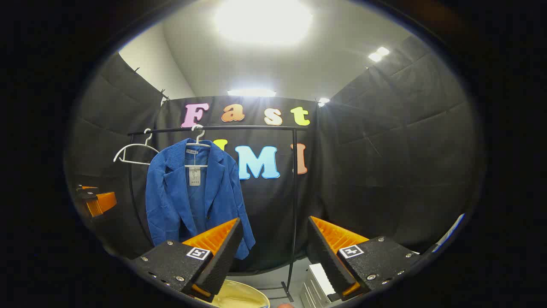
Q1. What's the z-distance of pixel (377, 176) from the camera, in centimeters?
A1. Roughly 63.7 cm

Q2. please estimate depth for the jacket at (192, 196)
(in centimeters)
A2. Roughly 46.1 cm

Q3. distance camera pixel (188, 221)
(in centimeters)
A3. Roughly 37.4 cm

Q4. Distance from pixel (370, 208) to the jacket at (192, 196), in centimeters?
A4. Roughly 96.0 cm

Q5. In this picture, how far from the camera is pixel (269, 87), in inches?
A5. Roughly 110.9 in

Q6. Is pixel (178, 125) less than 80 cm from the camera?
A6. No

